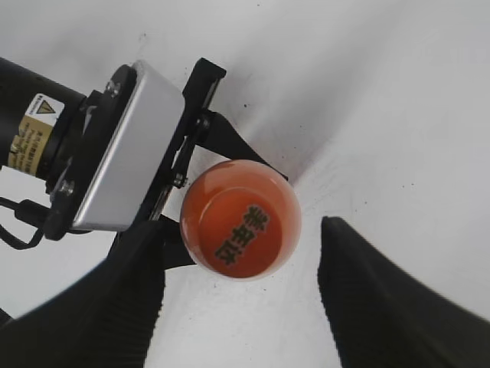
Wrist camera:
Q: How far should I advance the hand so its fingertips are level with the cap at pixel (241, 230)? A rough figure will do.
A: 2cm.
